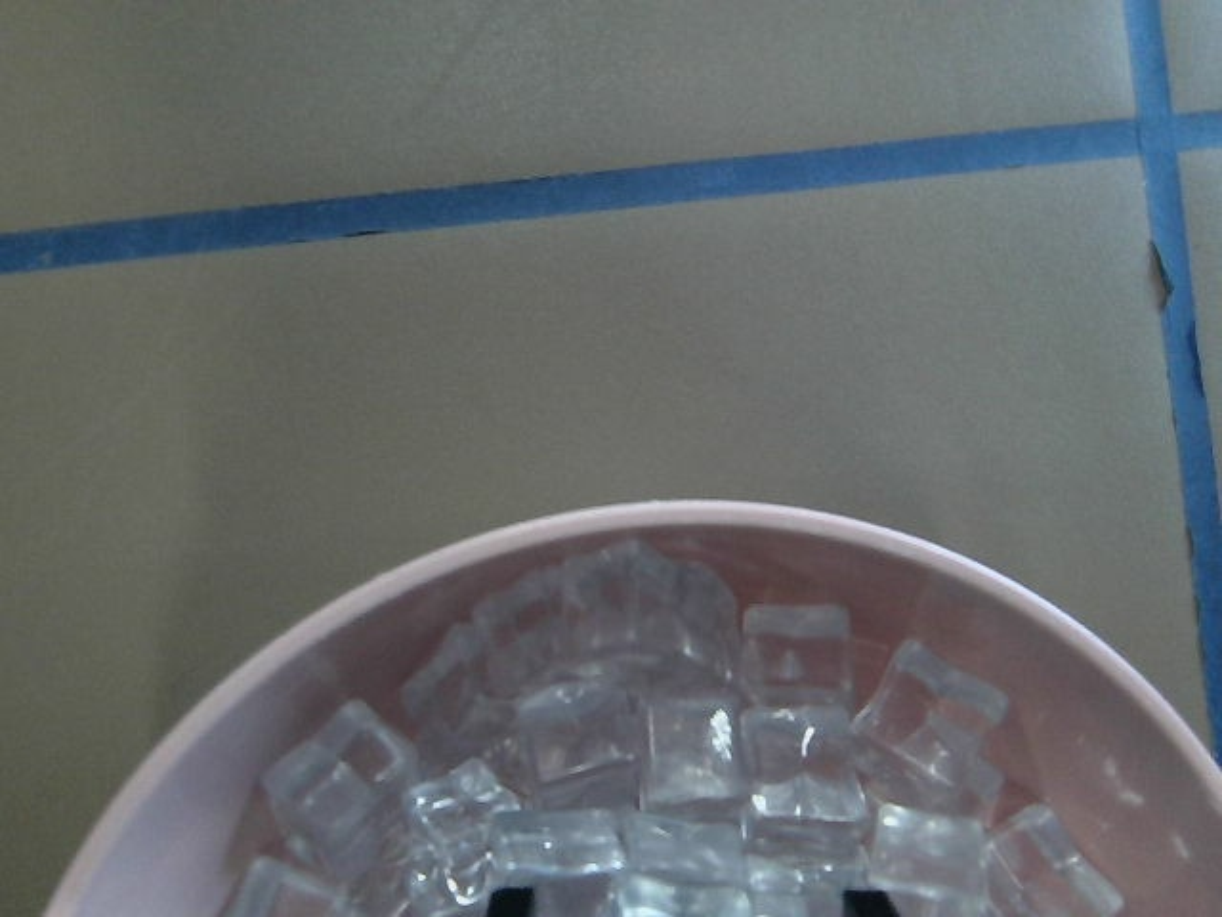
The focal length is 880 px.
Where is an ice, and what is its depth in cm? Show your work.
Pixel: (795, 644)
Endpoints: (743, 655), (850, 655)
Size in pixels = 850 - 743 = 107 px
Actual size: about 2.2 cm
Distance from the camera = focal length * actual size / size in pixels = 880 * 2.2 / 107 = 18.1 cm
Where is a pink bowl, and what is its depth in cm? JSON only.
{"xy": [1089, 736], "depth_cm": 15.6}
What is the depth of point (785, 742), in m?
0.175
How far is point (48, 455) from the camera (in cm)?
21.8
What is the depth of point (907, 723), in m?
0.177
